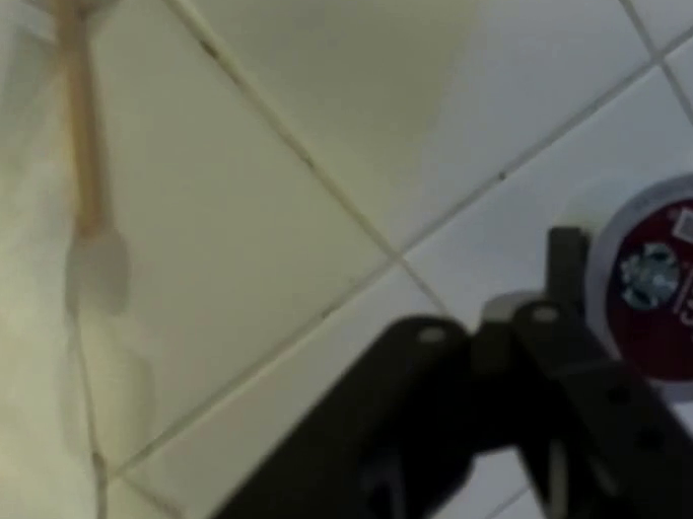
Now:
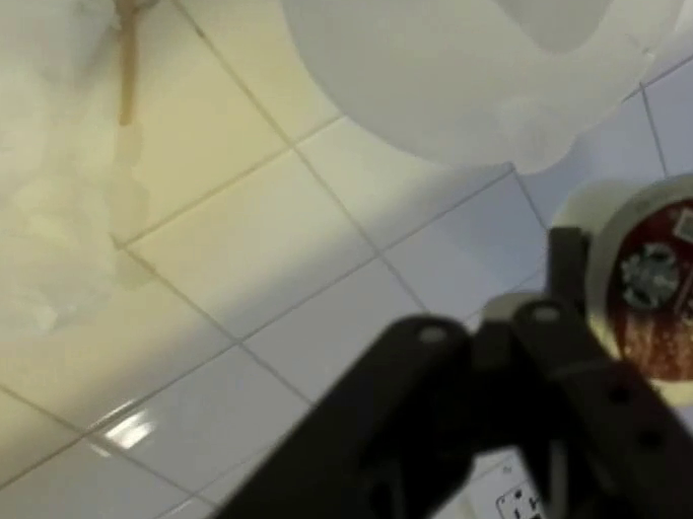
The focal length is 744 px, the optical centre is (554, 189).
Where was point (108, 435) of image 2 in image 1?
out of view
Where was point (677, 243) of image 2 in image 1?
moved
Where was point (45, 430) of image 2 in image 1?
out of view
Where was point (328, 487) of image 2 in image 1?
on the gripper
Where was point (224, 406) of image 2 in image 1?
out of view
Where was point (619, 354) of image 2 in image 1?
moved
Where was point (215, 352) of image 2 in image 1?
out of view
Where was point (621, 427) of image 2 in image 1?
on the gripper
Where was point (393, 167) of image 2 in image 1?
hidden
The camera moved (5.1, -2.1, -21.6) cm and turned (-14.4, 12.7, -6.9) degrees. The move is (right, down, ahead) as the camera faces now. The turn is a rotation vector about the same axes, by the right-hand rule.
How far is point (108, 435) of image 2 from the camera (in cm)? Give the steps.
Same point in image 1: out of view, so can't triangulate
Depth: about 50.6 cm
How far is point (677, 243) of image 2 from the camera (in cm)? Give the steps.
Same point in image 1: it moved, so can't triangulate
Depth: about 15.6 cm
